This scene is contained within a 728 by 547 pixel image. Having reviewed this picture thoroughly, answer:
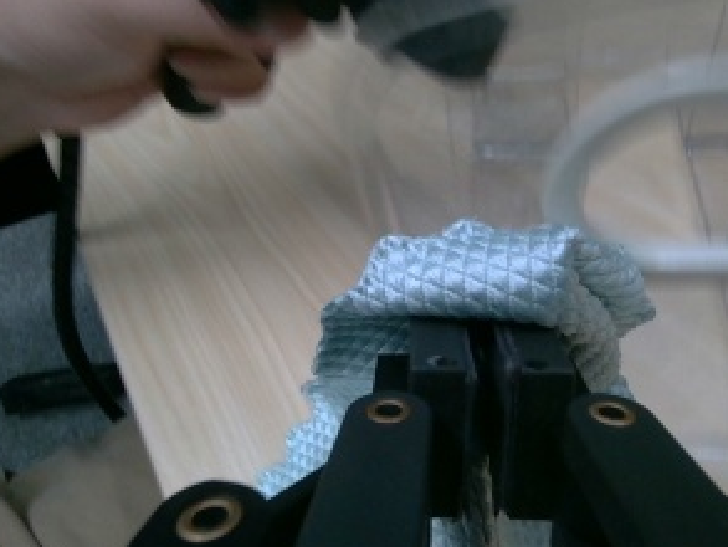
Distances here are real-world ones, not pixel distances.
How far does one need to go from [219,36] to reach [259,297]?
11.2cm

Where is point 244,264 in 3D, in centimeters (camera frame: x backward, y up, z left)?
(-26.0, 0.4, 5.5)

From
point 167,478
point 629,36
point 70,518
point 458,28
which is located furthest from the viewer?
point 629,36

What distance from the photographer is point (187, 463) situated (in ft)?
0.649

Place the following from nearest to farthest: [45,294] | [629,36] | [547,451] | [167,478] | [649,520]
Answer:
1. [649,520]
2. [547,451]
3. [167,478]
4. [629,36]
5. [45,294]

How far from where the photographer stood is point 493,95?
0.312m

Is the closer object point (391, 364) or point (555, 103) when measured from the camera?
point (391, 364)

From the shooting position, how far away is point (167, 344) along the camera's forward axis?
237 millimetres

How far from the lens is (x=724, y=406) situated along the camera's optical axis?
16.7 cm

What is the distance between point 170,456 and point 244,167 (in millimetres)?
168

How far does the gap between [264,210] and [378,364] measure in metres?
0.205

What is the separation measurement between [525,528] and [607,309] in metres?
0.042

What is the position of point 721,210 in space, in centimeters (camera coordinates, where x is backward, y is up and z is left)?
(-22.0, 2.8, -15.5)

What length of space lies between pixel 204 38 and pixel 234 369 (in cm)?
12.1

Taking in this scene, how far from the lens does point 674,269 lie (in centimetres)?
20.6

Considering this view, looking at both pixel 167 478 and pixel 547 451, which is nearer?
pixel 547 451

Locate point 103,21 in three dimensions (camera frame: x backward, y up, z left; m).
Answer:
(-0.173, 0.077, 0.079)

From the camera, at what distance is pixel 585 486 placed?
0.059 metres

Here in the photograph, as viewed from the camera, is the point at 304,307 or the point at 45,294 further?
the point at 45,294

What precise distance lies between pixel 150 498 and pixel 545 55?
0.340 m

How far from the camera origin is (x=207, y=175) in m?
0.315

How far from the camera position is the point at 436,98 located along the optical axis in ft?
1.051

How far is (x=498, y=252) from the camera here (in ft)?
0.283
